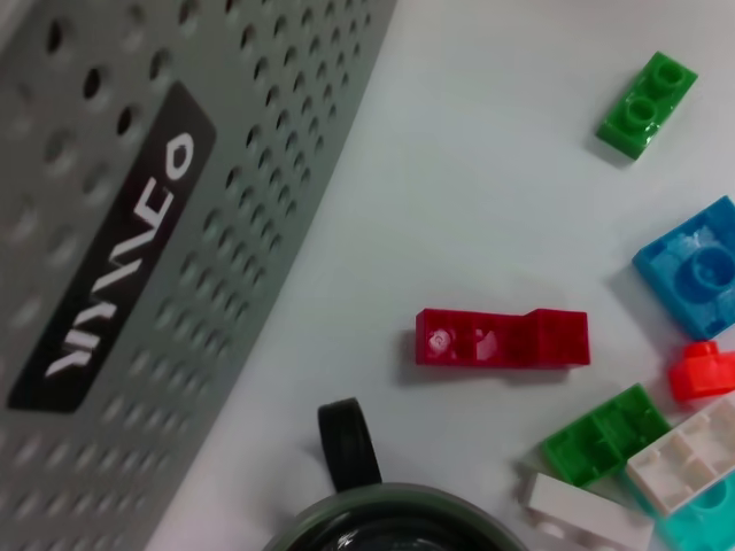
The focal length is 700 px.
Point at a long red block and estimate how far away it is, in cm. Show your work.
Position in the image: (542, 339)
Endpoints: (416, 338), (587, 338)
Size in pixels = 587 − 416 = 171 px
True size ≈ 4.9 cm
Distance = focal length × true size / size in pixels = 700 × 4.9 / 171 = 20.1 cm
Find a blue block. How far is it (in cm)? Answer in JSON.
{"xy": [687, 264], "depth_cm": 20.5}
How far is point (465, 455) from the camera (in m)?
0.204
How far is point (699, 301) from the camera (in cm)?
20.4
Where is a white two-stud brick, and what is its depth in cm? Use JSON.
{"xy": [570, 513], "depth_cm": 18.5}
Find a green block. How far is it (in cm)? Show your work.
Position in the image: (634, 121)
Endpoints: (615, 147), (677, 62)
Size in pixels = √((677 − 615)² + (147 − 62)²) = 105 px
True size ≈ 3.2 cm
Distance = focal length × true size / size in pixels = 700 × 3.2 / 105 = 21.3 cm
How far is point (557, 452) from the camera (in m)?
0.197
